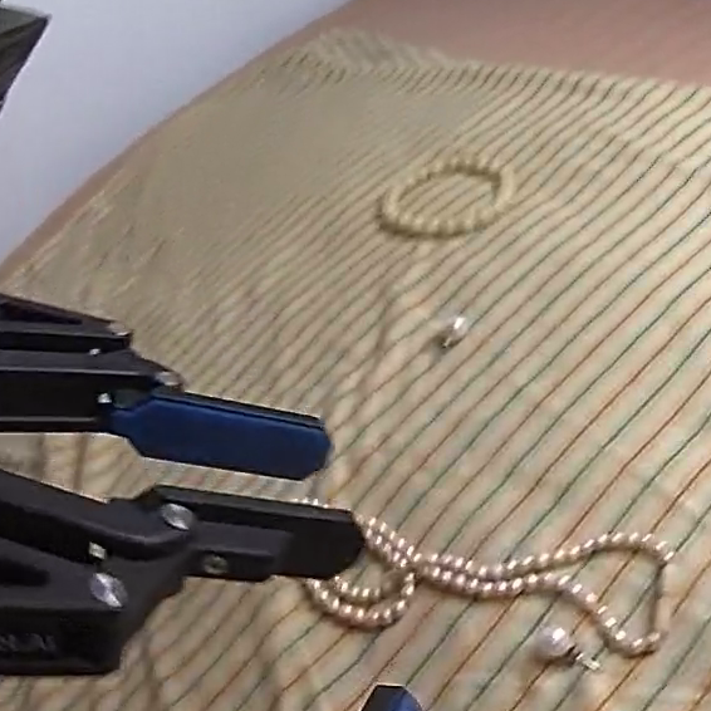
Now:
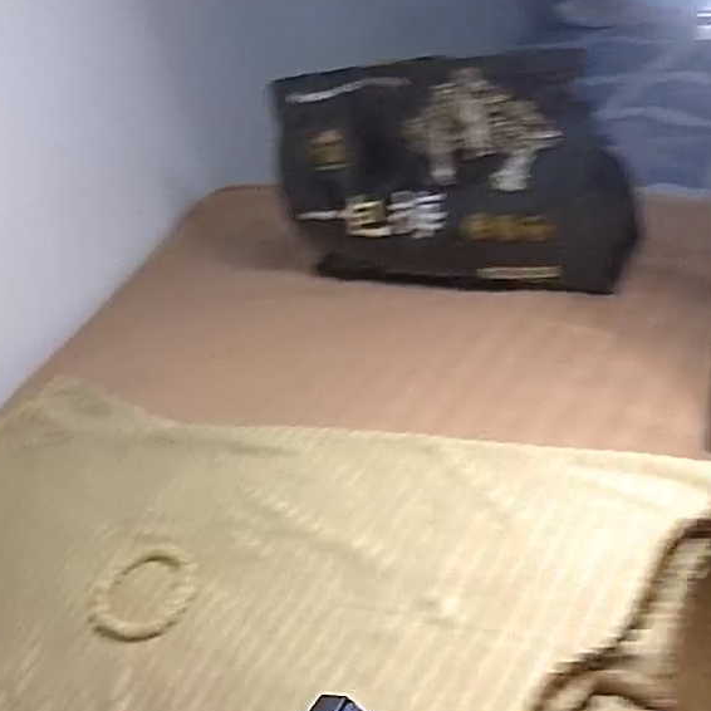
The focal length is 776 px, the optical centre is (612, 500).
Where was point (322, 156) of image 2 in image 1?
out of view
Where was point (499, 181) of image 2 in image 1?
out of view
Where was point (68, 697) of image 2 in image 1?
[334, 291]
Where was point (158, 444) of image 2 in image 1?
[466, 80]
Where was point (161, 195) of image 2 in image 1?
out of view
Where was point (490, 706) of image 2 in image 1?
out of view
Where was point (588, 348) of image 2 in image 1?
out of view
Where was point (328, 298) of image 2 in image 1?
out of view
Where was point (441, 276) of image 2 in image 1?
out of view
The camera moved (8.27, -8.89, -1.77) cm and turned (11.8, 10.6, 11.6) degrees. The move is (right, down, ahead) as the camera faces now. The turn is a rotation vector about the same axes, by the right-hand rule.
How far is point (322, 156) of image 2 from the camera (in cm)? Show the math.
Match in image 1: out of view, so can't triangulate
Depth: about 44.6 cm
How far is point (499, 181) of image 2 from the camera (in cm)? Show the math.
Match in image 1: out of view, so can't triangulate
Depth: about 41.7 cm
